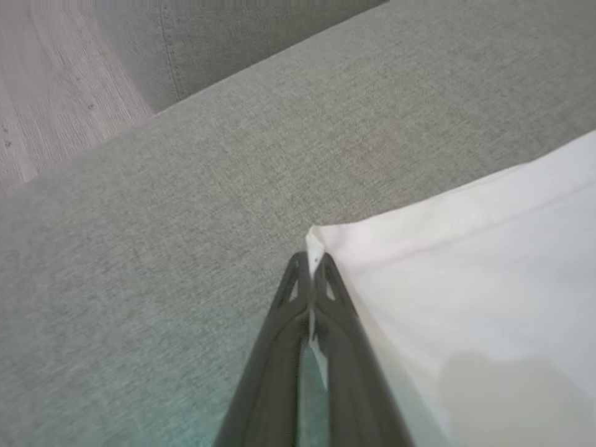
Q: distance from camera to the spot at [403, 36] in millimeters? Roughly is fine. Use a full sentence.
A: Seen from the camera, the spot at [403, 36] lies at a depth of 150 millimeters.
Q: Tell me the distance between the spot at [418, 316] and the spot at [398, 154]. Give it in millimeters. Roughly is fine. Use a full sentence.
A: The real-world distance between the spot at [418, 316] and the spot at [398, 154] is approximately 62 millimeters.
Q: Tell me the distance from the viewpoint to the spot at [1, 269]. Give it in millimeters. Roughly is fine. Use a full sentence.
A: From the viewpoint of this photo, the spot at [1, 269] is 120 millimeters away.
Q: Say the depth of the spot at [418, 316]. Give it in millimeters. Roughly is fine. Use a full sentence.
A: From the viewpoint of this photo, the spot at [418, 316] is 96 millimeters away.
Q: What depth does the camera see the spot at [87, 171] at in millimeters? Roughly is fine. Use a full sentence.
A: The estimated depth of the spot at [87, 171] from the camera is 140 millimeters.
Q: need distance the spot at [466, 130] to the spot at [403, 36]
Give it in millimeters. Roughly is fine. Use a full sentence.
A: A string stretched from the spot at [466, 130] to the spot at [403, 36] would measure 63 millimeters.
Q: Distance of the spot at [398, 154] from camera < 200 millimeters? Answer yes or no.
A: yes
